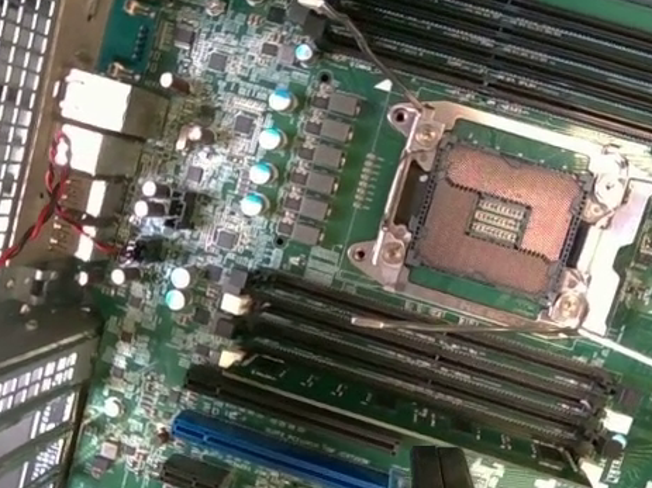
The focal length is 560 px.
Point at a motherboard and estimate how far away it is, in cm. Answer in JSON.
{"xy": [597, 186], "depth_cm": 20.6}
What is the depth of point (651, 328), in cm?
21.4
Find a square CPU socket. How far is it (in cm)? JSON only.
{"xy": [497, 218], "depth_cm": 21.5}
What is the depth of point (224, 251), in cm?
22.6
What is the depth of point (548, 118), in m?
0.211
